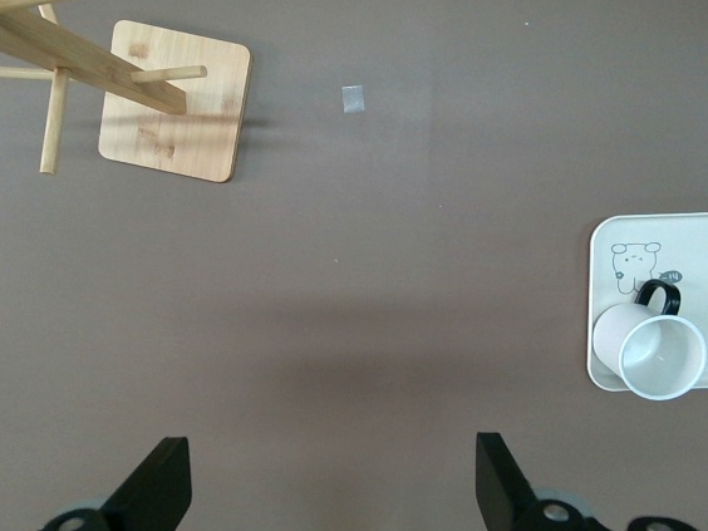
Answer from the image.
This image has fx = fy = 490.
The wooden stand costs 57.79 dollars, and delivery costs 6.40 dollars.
Prompt: If I'm looking through this camera, how far away is the spot at pixel <104, 260>, in centimeters? Leave out the unit.
Response: 61.0

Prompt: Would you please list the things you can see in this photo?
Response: I can see a wooden stand with pegs, a white mug with a black handle, a pale tray with a cartoon animal drawing, a small pale square on the surface, and two black gripper fingers.

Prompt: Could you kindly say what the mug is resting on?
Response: On the pale tray.

Prompt: How far back from the lens is the spot at pixel <619, 379>, in centimeters? Leave out the unit.
Response: 59.9

Prompt: I want to know how far the cup at pixel <649, 355> is from the camera. (Unit: centimeters) Leave out the unit.
Response: 58.3

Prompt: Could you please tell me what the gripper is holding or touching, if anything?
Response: The gripper isn't holding or touching anything.

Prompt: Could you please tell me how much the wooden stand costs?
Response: 57.79 dollars.

Prompt: How far is the spot at pixel <547, 216> from the cup at pixel <649, 355>, in centimeters? Leave out the unit.
Response: 21.3

